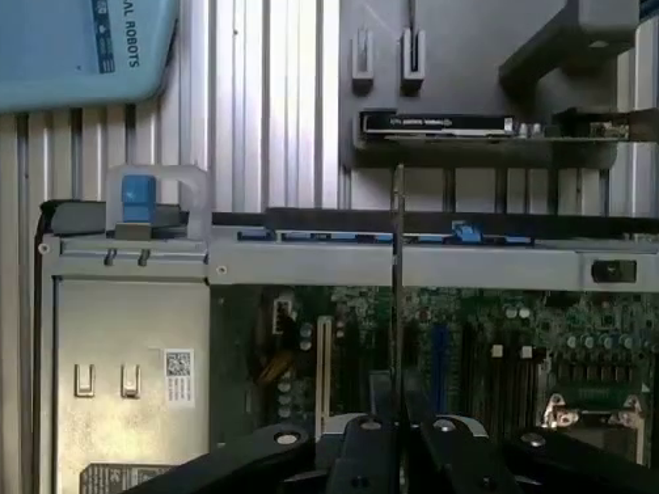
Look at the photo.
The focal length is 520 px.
quick q: the motherboard at (543, 342) under 0.73 meters from the cam?
Answer:
yes
What's the camera depth reading for the surface at (482, 51), in metres? Roughly is fine.
Answer:
0.37
For the surface at (75, 446) and the surface at (571, 113), whose distance to the camera is larger?
Answer:
surface at (571, 113)
